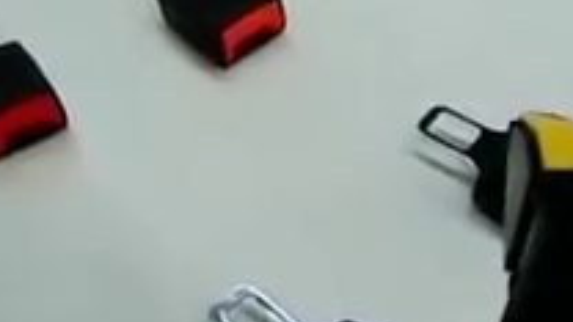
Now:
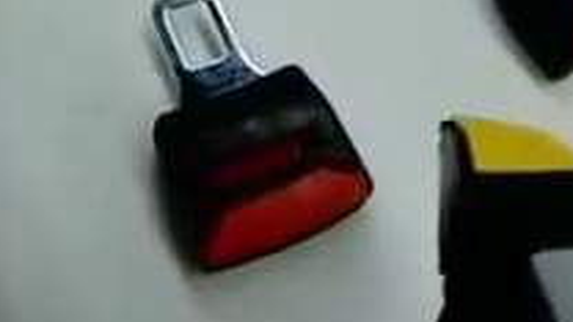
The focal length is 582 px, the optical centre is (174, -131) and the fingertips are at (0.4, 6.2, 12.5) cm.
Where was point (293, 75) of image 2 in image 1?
out of view
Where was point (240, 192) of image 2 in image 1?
out of view
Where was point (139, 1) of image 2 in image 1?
[190, 313]
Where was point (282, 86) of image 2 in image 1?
out of view
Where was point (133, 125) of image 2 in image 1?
out of view
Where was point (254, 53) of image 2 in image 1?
out of view
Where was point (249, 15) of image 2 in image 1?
[288, 293]
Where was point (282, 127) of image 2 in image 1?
out of view
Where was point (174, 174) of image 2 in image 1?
out of view
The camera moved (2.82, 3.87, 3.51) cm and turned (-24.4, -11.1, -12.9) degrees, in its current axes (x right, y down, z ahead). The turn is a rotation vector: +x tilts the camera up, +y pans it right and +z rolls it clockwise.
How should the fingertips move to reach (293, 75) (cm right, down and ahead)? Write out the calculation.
In image 1: out of view, so can't triangulate
Depth ≈ 14.3 cm
Right of the camera ≈ 3.1 cm
Down from the camera ≈ 5.4 cm
From the fingertips = (right, down, depth) − fingertips = (3.1, 5.4, 14.3) − (0.4, 6.2, 12.5) = (2.7, -0.8, 1.8) cm
Is that point where the fingertips would close? no
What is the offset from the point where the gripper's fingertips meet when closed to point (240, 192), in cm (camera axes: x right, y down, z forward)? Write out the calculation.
In image 1: out of view, so can't triangulate
Depth ≈ 12.1 cm
Right of the camera ≈ 1.6 cm
Down from the camera ≈ 7.6 cm
From the fingertips = (right, down, depth) − fingertips = (1.6, 7.6, 12.1) − (0.4, 6.2, 12.5) = (1.2, 1.4, -0.4) cm
Is that point where the fingertips would close? maybe
